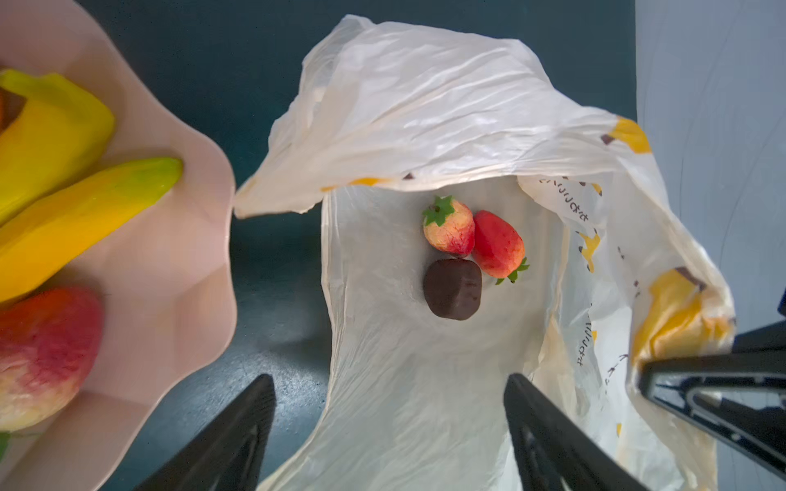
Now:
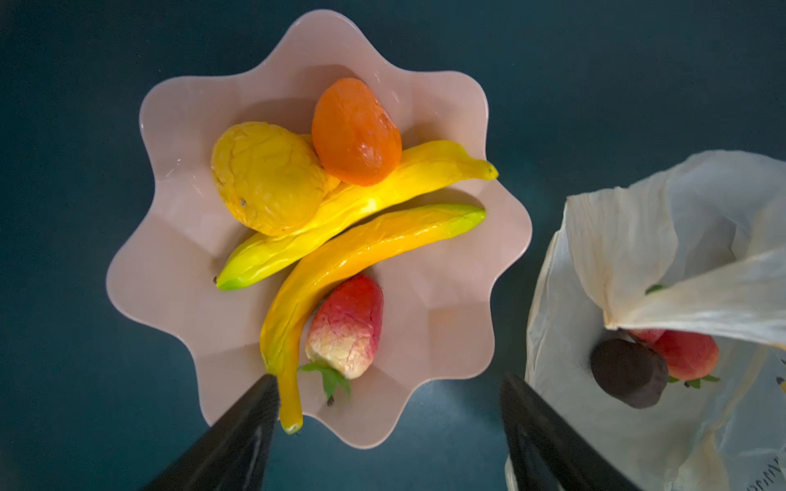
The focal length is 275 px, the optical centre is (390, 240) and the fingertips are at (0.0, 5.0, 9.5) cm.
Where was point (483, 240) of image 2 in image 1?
[198, 194]
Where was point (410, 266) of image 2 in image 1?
[139, 254]
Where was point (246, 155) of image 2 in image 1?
out of view
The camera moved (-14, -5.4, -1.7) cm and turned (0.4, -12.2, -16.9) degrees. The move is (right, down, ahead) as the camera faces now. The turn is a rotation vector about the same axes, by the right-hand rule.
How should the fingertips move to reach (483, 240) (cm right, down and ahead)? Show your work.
Match in image 1: (198, 194)
Lens distortion: small
With the camera's turn undone = (198, 194) rotated by (-0.4, 12.2, 16.9) degrees = (293, 161)
Shift in x = 293 − 483 = -190 px
Pixels from centre = 293 − 390 = -97 px
Depth = (focal length × move right − pixels from centre × move ahead) ÷ shift = (275 × (-14) − (-97) × (-1.7)) ÷ (-190) = (-3850 − 164.9) ÷ (-190) = -4014.9 ÷ (-190) = 21.1 cm
Right of the camera = (x − centre x) × depth ÷ focal length = (483 − 390) × 21.1 ÷ 275 = 7.1 cm
Down from the camera = (y − centre y) × depth ÷ focal length = (240 − 240) × 21.1 ÷ 275 = 0.0 cm
From the fingertips = (right, down, depth) − fingertips = (7.1, 0.0, 21.1) − (0.0, 5.0, 9.5) = (7.1, -5.0, 11.6) cm
Between the fingers? no
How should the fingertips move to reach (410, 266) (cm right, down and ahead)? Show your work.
Match in image 1: (139, 254)
Lens distortion: small
With the camera's turn undone = (139, 254) rotated by (-0.4, 12.2, 16.9) degrees = (235, 199)
Shift in x = 235 − 410 = -175 px
Pixels from centre = 235 − 390 = -155 px
Depth = (focal length × move right − pixels from centre × move ahead) ÷ shift = (275 × (-14) − (-155) × (-1.7)) ÷ (-175) = (-3850 − 263.5) ÷ (-175) = -4113.5 ÷ (-175) = 23.5 cm
Right of the camera = (x − centre x) × depth ÷ focal length = (410 − 390) × 23.5 ÷ 275 = 1.7 cm
Down from the camera = (y − centre y) × depth ÷ focal length = (266 − 240) × 23.5 ÷ 275 = 2.2 cm
From the fingertips = (right, down, depth) − fingertips = (1.7, 2.2, 23.5) − (0.0, 5.0, 9.5) = (1.7, -2.8, 14.0) cm
Between the fingers? no
